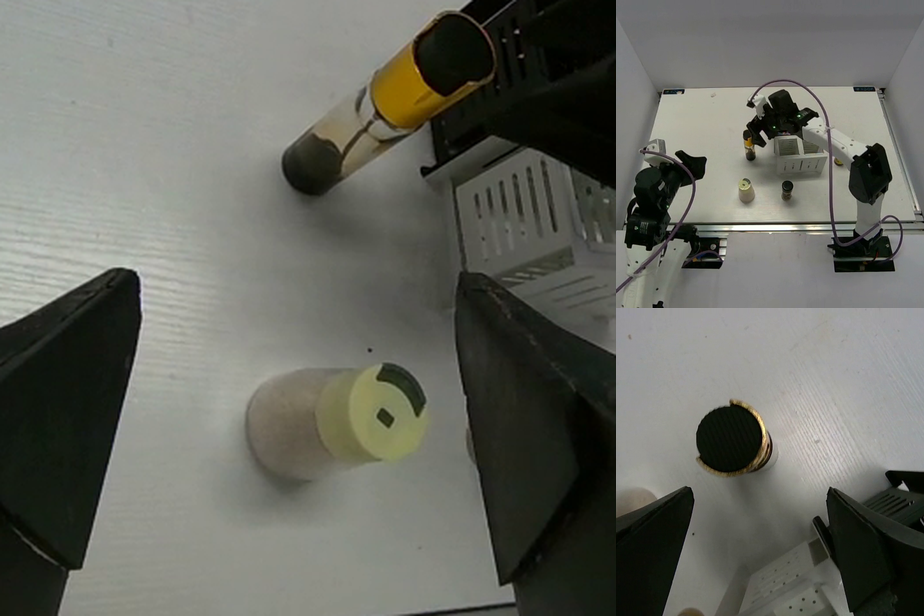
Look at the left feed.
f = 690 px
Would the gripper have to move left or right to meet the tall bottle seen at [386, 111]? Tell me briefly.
Right, no doubt.
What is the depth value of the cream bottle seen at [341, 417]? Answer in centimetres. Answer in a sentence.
The camera is 33.2 cm from the cream bottle seen at [341, 417].
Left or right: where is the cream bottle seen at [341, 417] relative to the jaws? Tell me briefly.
The cream bottle seen at [341, 417]? right.
